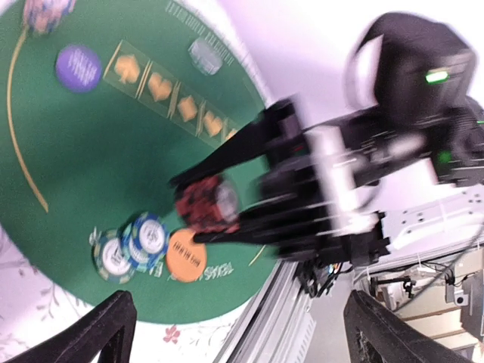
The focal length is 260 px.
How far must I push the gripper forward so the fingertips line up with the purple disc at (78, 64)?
6.1 in or so.

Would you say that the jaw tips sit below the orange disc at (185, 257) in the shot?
Yes.

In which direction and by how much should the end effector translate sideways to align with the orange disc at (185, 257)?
That's 2.0 in to the left.

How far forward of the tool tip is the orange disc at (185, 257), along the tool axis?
Estimated 4.5 in.

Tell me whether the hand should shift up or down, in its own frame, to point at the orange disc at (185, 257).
You'd move down.

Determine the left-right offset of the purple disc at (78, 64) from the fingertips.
Maybe 5.9 in to the left.

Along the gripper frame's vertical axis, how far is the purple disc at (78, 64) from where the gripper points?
You'd move 3.9 in up.

